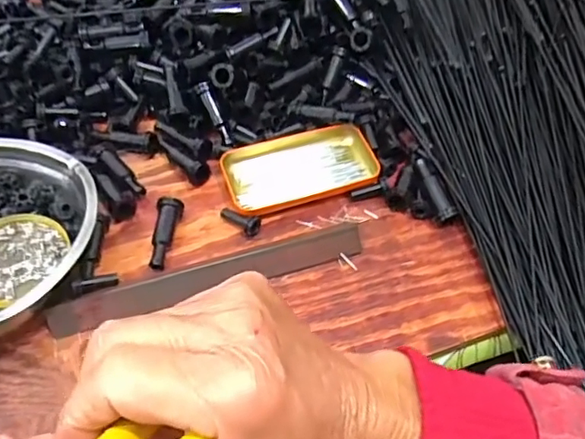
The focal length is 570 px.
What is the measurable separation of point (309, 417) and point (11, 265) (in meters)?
0.355

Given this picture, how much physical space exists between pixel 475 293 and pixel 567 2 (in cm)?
34.5

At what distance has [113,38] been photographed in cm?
60.7

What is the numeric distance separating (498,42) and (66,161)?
0.443m

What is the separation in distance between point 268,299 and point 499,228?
336 millimetres

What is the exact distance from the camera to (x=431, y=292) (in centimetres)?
49.3

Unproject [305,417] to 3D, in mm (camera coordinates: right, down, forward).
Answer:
(4, 70, 201)

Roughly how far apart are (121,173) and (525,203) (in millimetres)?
375

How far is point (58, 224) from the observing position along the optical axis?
48.7cm

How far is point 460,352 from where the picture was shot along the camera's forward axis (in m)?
0.483

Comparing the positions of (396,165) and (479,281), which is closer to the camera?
(479,281)

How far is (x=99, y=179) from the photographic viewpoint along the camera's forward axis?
21.58 inches

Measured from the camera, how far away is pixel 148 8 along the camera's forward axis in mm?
652

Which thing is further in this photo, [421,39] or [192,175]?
[421,39]

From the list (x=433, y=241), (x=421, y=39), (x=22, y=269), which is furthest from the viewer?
(x=421, y=39)

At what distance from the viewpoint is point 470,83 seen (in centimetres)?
58.0

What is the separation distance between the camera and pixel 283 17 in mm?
633

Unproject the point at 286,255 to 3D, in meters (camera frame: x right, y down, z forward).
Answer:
(-0.006, 0.032, 0.508)

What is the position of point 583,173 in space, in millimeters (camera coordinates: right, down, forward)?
(267, -42, 526)

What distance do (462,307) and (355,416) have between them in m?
0.287

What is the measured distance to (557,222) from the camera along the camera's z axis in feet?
1.640

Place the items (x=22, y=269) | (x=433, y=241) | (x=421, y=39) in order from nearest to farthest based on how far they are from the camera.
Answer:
1. (x=22, y=269)
2. (x=433, y=241)
3. (x=421, y=39)
